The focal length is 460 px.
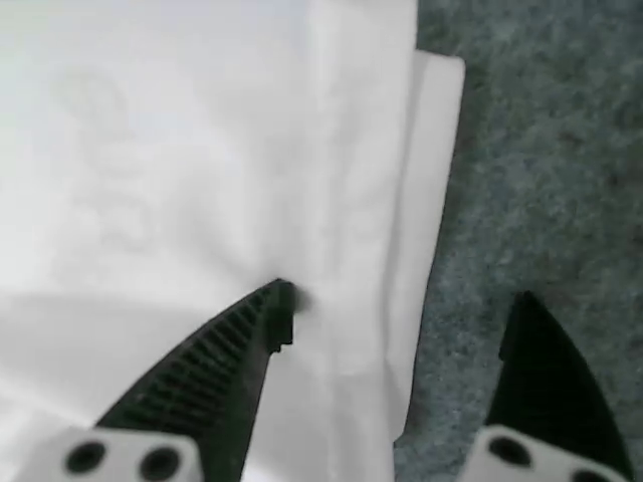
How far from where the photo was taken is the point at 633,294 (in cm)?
10.9

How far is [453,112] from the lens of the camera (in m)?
0.095

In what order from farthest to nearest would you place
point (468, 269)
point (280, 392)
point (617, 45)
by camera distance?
point (280, 392), point (468, 269), point (617, 45)

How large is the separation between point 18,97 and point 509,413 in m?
0.120

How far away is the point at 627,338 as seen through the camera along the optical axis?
0.376 ft

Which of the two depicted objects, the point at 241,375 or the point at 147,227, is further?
the point at 147,227

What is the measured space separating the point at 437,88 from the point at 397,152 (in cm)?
1.5

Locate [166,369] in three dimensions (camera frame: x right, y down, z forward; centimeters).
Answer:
(-3.0, 2.7, 9.2)

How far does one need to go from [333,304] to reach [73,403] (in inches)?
3.36

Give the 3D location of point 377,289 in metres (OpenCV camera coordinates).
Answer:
(0.015, 0.014, 0.112)

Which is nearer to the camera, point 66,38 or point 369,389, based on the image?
point 66,38

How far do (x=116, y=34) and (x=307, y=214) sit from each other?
2.14 inches

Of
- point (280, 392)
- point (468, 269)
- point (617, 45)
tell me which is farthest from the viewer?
point (280, 392)

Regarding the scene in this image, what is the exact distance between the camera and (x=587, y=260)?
0.106 meters

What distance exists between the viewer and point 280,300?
11.1 cm

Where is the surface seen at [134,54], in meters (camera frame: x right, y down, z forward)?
(-0.038, -0.037, 0.095)

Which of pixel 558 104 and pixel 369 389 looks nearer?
pixel 558 104

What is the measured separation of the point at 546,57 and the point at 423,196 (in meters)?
0.036

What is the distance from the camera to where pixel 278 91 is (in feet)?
0.313

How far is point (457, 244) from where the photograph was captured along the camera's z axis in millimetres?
106

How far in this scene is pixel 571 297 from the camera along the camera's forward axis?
0.110m

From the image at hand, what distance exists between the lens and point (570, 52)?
0.088 metres

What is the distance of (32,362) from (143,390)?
68 millimetres
